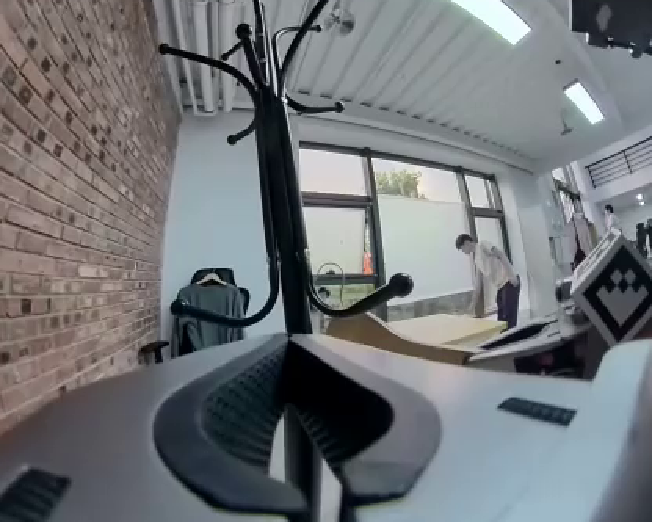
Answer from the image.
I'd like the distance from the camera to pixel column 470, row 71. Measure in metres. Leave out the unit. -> 1.82
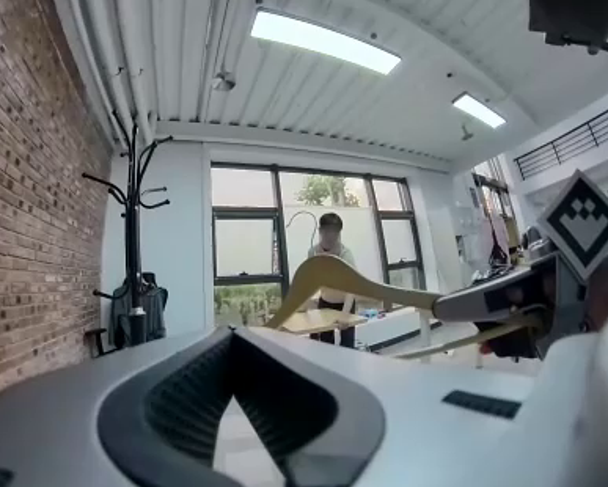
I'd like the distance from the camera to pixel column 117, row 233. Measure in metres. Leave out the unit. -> 1.87
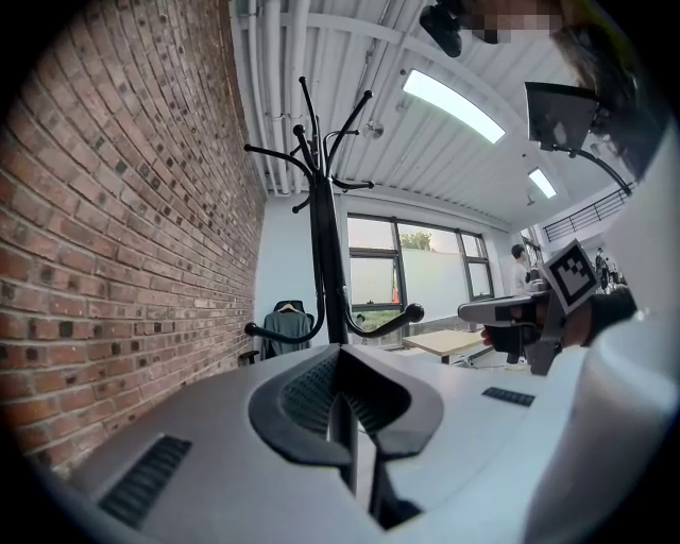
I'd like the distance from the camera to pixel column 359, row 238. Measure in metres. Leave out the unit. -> 2.55
